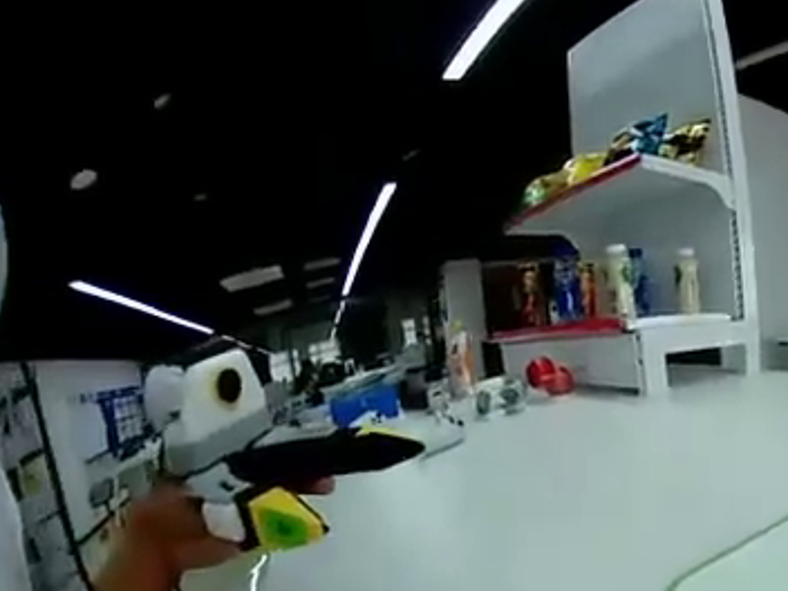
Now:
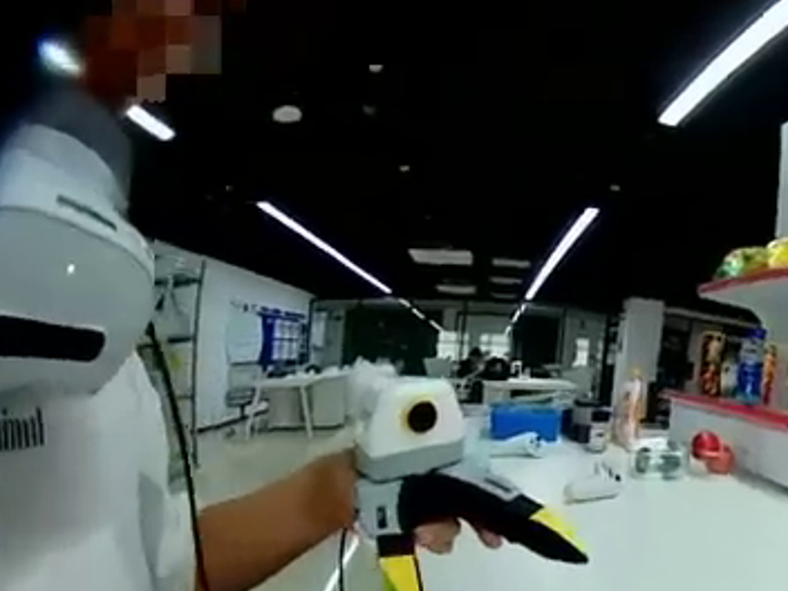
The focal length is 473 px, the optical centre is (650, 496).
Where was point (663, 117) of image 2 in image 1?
[447, 73]
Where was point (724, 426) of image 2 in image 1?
[554, 348]
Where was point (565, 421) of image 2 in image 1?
[402, 394]
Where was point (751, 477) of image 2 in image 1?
[592, 390]
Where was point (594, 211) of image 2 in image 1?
[391, 186]
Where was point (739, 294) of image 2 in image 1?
[545, 221]
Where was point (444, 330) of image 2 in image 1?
[272, 353]
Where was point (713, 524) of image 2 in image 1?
[563, 436]
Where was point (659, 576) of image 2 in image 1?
[518, 492]
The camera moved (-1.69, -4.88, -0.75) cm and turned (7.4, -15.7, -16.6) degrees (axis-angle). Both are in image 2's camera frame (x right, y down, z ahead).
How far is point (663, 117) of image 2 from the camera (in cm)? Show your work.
In image 1: (447, 73)
Lens distortion: too large to triangulate
Depth: about 218.0 cm
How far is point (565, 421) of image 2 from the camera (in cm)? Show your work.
In image 1: (402, 394)
Lens distortion: too large to triangulate
Depth: about 143.0 cm
